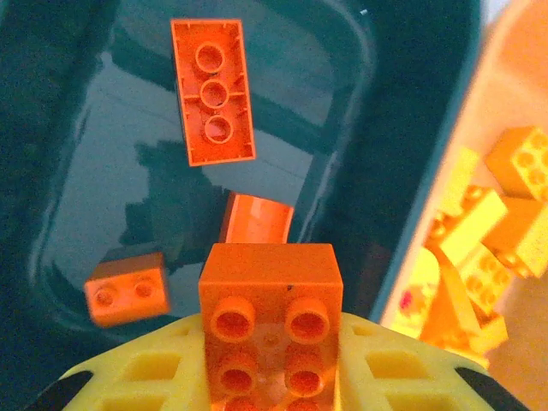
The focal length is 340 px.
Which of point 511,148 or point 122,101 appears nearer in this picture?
point 122,101

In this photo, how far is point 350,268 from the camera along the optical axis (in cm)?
16.5

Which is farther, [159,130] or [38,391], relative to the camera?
[159,130]

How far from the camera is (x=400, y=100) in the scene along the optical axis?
17.3 centimetres

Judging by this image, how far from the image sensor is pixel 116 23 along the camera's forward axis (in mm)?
156

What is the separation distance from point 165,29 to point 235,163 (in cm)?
7.5

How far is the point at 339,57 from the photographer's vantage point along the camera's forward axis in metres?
0.192

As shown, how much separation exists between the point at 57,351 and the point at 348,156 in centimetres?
17.8

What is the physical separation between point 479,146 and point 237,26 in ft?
0.585

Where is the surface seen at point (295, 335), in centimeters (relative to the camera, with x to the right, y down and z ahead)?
(0.6, 2.8, 7.4)

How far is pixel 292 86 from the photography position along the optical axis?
0.615 ft

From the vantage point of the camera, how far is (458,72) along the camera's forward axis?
0.469ft

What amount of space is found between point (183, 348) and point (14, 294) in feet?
0.418

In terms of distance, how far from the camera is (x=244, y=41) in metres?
0.177

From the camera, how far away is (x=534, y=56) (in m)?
0.199

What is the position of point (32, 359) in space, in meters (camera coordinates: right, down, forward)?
(-0.100, 0.065, 0.141)
